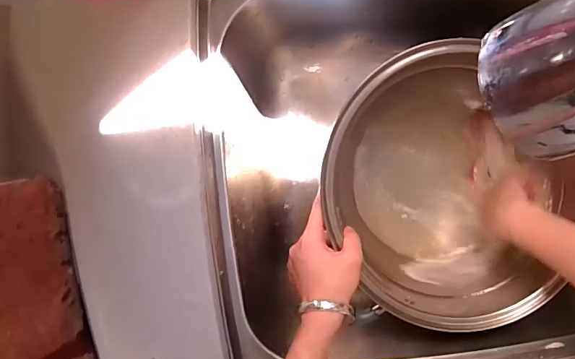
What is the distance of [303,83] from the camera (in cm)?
58.4

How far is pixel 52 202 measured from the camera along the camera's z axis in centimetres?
38.7

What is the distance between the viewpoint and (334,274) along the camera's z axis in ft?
1.334

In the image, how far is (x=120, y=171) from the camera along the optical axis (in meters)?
0.395

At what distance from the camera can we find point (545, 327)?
458 mm

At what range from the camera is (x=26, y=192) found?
35.3 cm

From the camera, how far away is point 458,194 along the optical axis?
1.840 feet
